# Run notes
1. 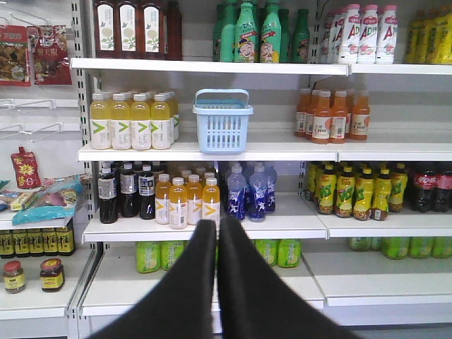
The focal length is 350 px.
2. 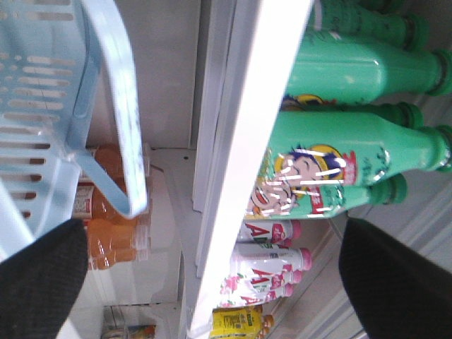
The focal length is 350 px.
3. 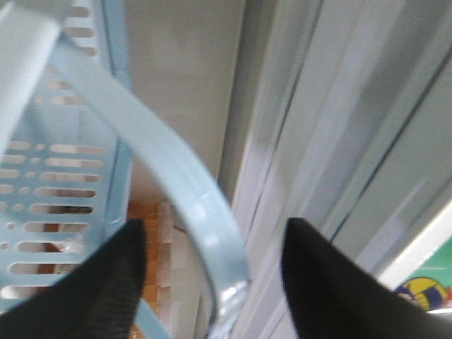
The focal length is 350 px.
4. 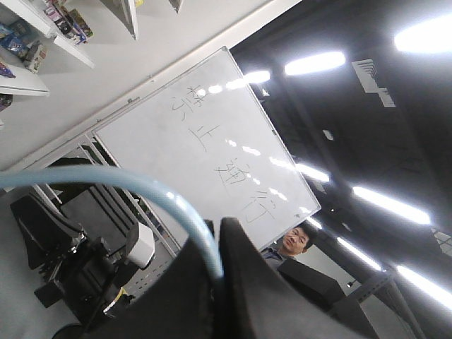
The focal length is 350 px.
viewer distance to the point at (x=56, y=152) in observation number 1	1.3 metres
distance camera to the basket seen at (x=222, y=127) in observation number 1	1.0 metres
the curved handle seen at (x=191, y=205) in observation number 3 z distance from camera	0.1 metres
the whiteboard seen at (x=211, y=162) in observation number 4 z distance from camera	2.0 metres
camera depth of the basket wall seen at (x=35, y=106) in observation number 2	0.3 metres
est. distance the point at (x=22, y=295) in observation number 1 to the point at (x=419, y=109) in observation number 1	1.8 metres
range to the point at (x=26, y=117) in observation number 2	0.3 metres
